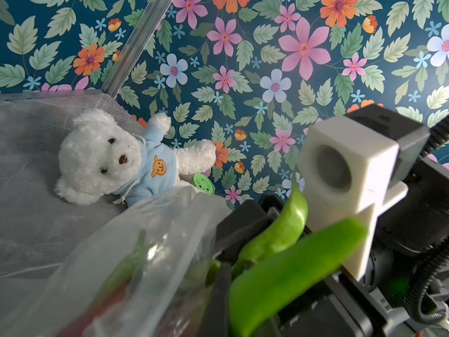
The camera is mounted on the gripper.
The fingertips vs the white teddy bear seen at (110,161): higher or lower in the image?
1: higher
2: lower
2: lower
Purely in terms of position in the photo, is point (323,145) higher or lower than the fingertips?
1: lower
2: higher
2: higher
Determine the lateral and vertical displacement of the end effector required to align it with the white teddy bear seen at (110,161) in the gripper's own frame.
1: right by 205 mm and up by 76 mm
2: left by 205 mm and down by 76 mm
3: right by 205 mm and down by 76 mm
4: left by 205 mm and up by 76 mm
2: left by 205 mm and down by 76 mm
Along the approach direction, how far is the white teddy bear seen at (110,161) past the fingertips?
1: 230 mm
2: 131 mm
1: 230 mm
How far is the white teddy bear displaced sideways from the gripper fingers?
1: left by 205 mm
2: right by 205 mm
1: left by 205 mm
